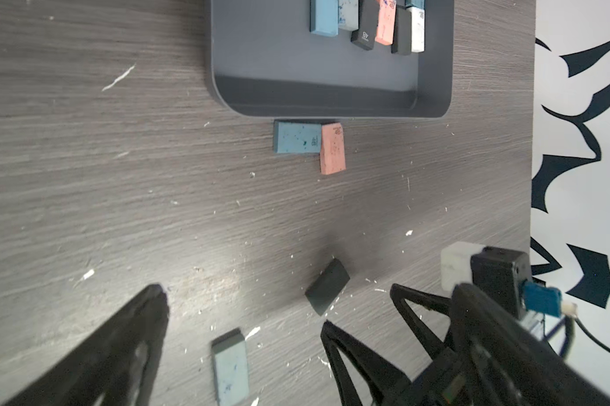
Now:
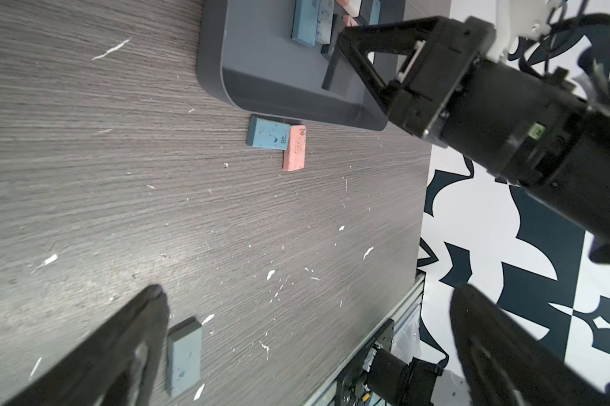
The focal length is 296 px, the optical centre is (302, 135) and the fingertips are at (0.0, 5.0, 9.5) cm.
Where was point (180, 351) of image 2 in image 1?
[223, 364]
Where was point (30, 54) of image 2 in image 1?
[47, 95]
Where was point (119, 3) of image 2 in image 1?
[121, 34]
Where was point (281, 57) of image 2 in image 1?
[302, 54]
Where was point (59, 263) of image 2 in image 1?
[96, 277]
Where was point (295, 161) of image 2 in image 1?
[333, 163]
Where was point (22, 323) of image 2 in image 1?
[71, 330]
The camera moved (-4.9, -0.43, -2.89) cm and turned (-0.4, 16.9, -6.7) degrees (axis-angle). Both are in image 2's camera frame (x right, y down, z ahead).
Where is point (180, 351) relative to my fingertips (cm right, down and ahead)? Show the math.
Match in image 1: (223, 364)
Lens distortion: small
With the camera's turn undone = (223, 364) rotated by (0.4, -16.9, 6.7) degrees = (87, 378)
Disparity in x = 87 − 180 = -93 px
Pixels from centre = 87 − 302 = -215 px
Depth = (focal length × move right − pixels from centre × move ahead) ÷ disparity = (296 × (-4.9) − (-215) × (-2.89)) ÷ (-93) = (-1450.4 − 621.35) ÷ (-93) = -2071.75 ÷ (-93) = 22.3 cm
Right of the camera ≈ -9.3 cm
Down from the camera ≈ 15.3 cm
Offset = (right, down, depth) − fingertips = (-9.3, 15.3, 22.3) − (0.0, 5.0, 9.5) = (-9.3, 10.3, 12.8) cm
Would the fingertips close on that exact spot? no
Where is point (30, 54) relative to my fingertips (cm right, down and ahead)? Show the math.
Match in image 1: (47, 95)
Lens distortion: small
With the camera's turn undone = (47, 95) rotated by (0.4, -16.9, 6.7) degrees = (-155, 28)
Disparity in x = -155 − 30 = -185 px
Pixels from centre = -155 − 302 = -457 px
Depth = (focal length × move right − pixels from centre × move ahead) ÷ disparity = (296 × (-4.9) − (-457) × (-2.89)) ÷ (-185) = (-1450.4 − 1320.73) ÷ (-185) = -2771.13 ÷ (-185) = 15.0 cm
Right of the camera ≈ -13.9 cm
Down from the camera ≈ -3.9 cm
Offset = (right, down, depth) − fingertips = (-13.9, -3.9, 15.0) − (0.0, 5.0, 9.5) = (-13.9, -8.9, 5.5) cm
Would the fingertips close on that exact spot? no
